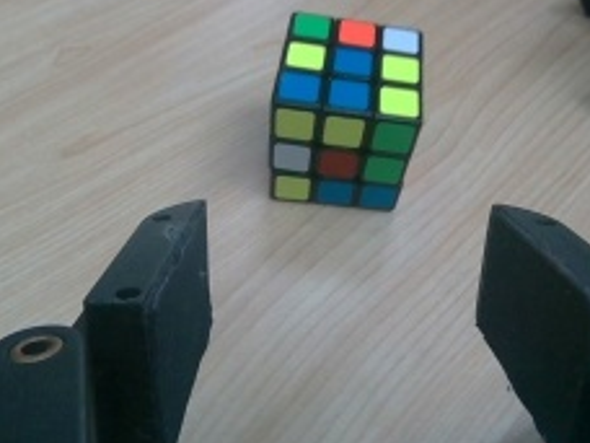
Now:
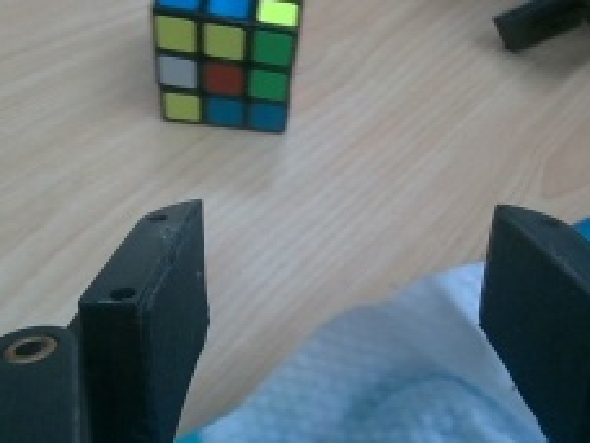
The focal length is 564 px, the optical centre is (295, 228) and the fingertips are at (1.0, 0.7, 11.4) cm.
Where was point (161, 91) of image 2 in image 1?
[273, 174]
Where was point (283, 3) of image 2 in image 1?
[403, 91]
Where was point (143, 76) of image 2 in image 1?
[250, 150]
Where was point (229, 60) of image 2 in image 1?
[346, 148]
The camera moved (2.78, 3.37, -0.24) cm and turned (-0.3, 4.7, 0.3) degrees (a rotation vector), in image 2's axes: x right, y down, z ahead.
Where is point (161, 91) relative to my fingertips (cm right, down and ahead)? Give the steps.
In image 1: (273, 174)
Lens distortion: small
With the camera's turn undone = (273, 174) rotated by (0.3, -4.7, -0.3) degrees = (226, 171)
Parallax in y = 171 - 91 = 80 px
Pixels from centre = 171 - 228 = -57 px
Depth = (focal length * move down - pixels from centre * move ahead) / parallax = (564 * 3.37 - (-57) * (-0.24)) / 80 = (1900.68 - 13.68) / 80 = 1887 / 80 = 23.6 cm
Right of the camera = (x - centre x) * depth / focal length = (161 - 295) * 23.6 / 564 = -5.6 cm
Down from the camera = (y - centre y) * depth / focal length = (91 - 228) * 23.6 / 564 = -5.7 cm
From the fingertips = (right, down, depth) - fingertips = (-5.6, -5.7, 23.6) - (1.0, 0.7, 11.4) = (-6.6, -6.4, 12.2) cm
If I closed now, would that point be between the fingertips? no
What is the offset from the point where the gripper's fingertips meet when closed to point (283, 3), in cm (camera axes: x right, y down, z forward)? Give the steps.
In image 1: (403, 91)
Lens distortion: small
With the camera's turn undone = (403, 91) rotated by (0.3, -4.7, -0.3) degrees = (355, 89)
Parallax in y = 89 - 3 = 86 px
Pixels from centre = 89 - 228 = -139 px
Depth = (focal length * move down - pixels from centre * move ahead) / parallax = (564 * 3.37 - (-139) * (-0.24)) / 86 = (1900.68 - 33.36) / 86 = 1867.32 / 86 = 21.7 cm
Right of the camera = (x - centre x) * depth / focal length = (283 - 295) * 21.7 / 564 = -0.5 cm
Down from the camera = (y - centre y) * depth / focal length = (3 - 228) * 21.7 / 564 = -8.7 cm
From the fingertips = (right, down, depth) - fingertips = (-0.5, -8.7, 21.7) - (1.0, 0.7, 11.4) = (-1.5, -9.4, 10.3) cm
If I closed now, would that point be between the fingertips? no
